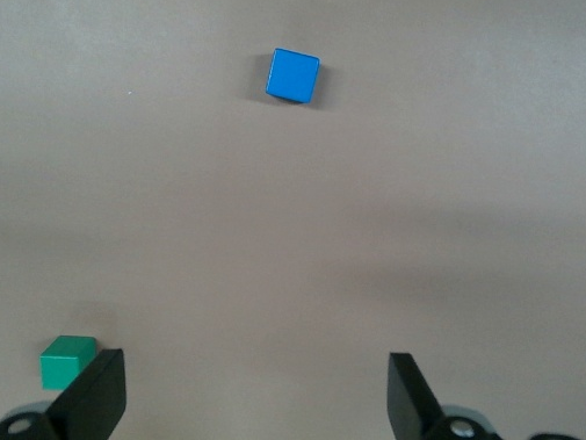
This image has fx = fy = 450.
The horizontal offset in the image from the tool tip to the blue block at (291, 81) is 1.5 centimeters to the right.
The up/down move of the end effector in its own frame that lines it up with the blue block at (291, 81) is 14.9 centimeters up.
